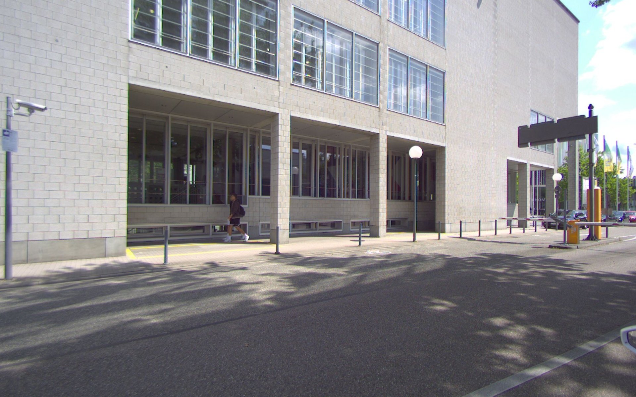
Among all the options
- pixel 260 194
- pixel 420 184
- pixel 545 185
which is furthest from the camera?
pixel 545 185

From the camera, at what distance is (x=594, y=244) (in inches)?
481

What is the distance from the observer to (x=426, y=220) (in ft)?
72.2

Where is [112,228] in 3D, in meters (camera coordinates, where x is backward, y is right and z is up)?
(-9.05, -5.77, -0.74)

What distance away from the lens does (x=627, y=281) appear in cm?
636

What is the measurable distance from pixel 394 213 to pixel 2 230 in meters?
17.2

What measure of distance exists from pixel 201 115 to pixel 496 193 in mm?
19443

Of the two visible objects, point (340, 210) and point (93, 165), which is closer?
point (93, 165)

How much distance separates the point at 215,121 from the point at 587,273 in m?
13.1

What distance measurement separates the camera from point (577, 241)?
41.0 feet

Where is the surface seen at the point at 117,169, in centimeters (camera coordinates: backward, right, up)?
(-913, -568, 86)

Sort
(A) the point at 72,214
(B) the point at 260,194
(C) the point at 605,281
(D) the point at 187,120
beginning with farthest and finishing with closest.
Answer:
(B) the point at 260,194, (D) the point at 187,120, (A) the point at 72,214, (C) the point at 605,281

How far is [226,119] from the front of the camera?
13.7 meters

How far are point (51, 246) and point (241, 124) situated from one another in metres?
8.35

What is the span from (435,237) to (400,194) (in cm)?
704

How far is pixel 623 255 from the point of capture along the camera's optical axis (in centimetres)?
957

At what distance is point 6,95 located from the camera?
254 inches

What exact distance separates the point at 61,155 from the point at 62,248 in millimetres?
2315

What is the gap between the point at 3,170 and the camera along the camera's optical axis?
25.4ft

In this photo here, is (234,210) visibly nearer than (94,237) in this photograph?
No

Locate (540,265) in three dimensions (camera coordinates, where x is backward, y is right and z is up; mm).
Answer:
(-7814, 5259, -1479)

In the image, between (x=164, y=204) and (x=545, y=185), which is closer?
(x=164, y=204)

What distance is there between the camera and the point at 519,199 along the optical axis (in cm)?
2534
